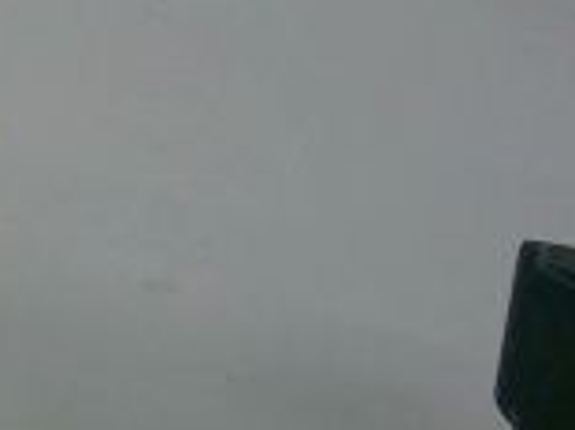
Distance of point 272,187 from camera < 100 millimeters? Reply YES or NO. NO.
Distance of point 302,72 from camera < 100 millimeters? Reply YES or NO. NO.
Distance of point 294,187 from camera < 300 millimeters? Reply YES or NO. YES.
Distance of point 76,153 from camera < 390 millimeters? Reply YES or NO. YES.
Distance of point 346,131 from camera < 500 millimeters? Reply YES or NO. YES.
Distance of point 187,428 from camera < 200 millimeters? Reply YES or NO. YES.
